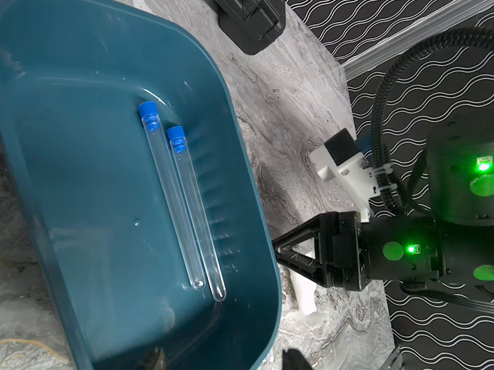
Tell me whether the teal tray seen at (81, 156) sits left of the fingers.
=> yep
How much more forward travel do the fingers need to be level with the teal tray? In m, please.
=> 0.13
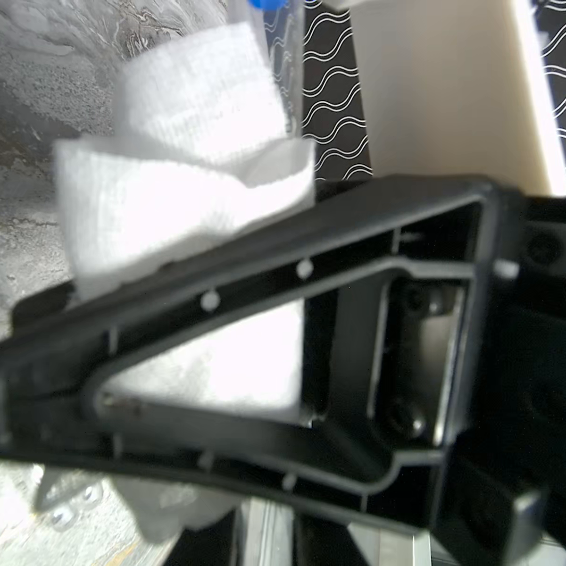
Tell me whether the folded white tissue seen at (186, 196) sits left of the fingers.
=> yep
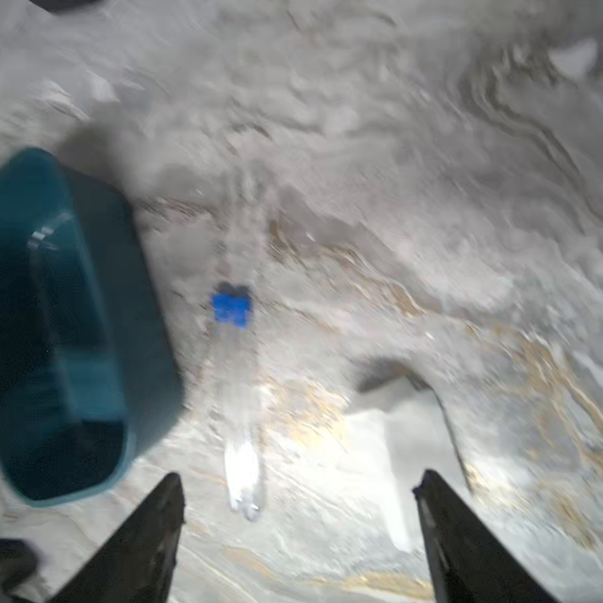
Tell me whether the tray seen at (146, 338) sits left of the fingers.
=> yep
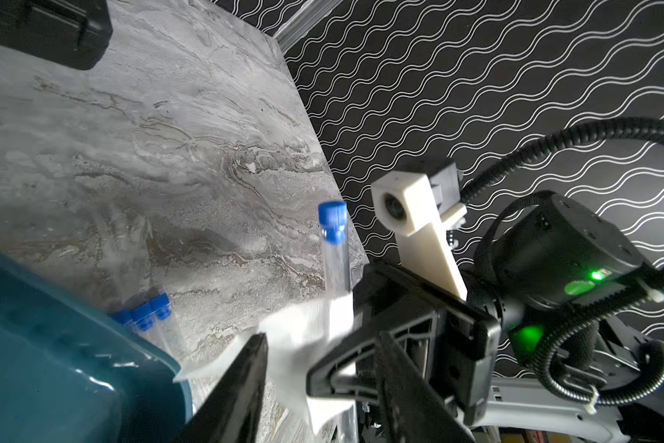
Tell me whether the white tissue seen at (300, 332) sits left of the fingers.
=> yep
